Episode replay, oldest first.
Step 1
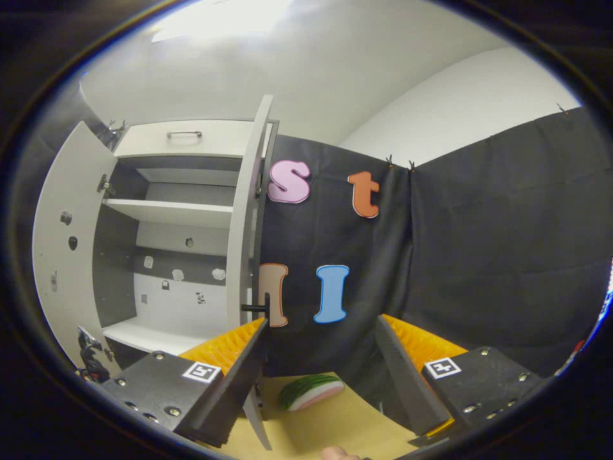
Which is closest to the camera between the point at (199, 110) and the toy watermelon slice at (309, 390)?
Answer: the toy watermelon slice at (309, 390)
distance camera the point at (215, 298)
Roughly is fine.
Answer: 0.72 m
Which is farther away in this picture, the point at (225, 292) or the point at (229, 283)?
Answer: the point at (225, 292)
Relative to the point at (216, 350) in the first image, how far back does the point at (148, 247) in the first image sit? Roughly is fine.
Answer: 0.56 m
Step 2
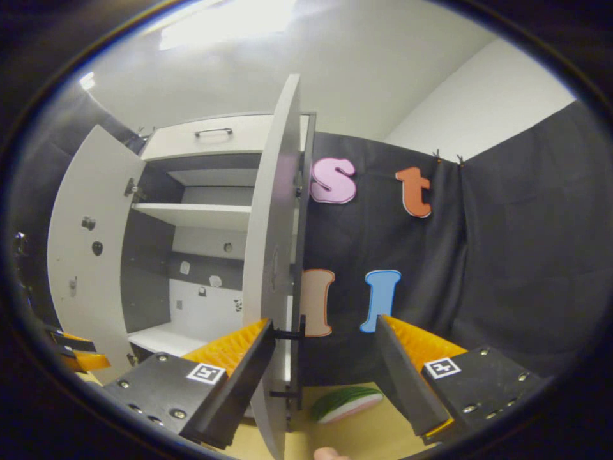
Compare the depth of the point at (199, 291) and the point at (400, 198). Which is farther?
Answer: the point at (400, 198)
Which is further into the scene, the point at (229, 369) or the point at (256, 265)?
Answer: the point at (256, 265)
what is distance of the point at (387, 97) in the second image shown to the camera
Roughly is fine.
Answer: 1.44 m
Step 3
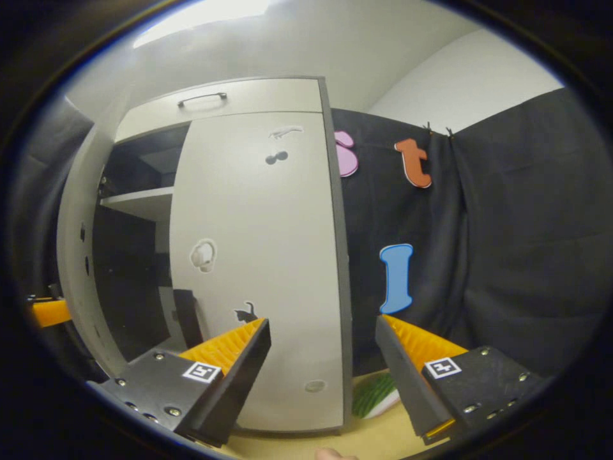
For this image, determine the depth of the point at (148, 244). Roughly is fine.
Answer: 0.51 m
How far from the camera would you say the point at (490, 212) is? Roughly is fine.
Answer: 0.67 m
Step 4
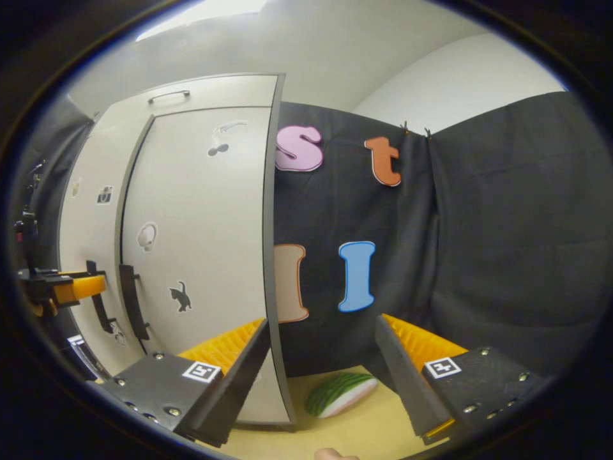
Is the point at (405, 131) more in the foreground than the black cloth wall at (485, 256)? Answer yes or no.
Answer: no
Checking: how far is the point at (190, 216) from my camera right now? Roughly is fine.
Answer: 0.29 m
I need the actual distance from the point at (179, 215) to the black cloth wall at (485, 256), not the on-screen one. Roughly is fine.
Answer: 1.02 m
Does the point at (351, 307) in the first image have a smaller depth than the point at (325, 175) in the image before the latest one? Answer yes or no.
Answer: no
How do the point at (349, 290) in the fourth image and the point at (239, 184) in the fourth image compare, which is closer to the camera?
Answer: the point at (239, 184) in the fourth image
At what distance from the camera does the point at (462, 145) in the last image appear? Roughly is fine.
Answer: 0.72 m
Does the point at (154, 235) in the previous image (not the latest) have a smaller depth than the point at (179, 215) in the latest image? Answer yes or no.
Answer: no
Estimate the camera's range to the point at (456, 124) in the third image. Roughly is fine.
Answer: 0.85 m
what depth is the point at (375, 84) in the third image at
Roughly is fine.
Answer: 1.43 m
